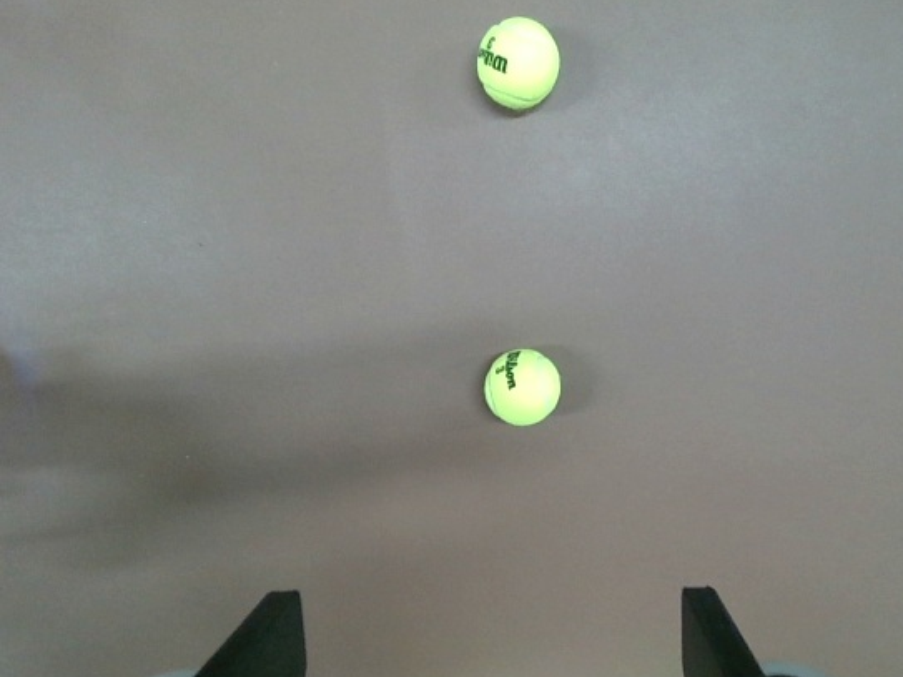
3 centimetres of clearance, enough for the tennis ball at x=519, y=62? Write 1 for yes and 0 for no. 0
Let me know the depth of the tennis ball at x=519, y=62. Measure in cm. 50.5 centimetres
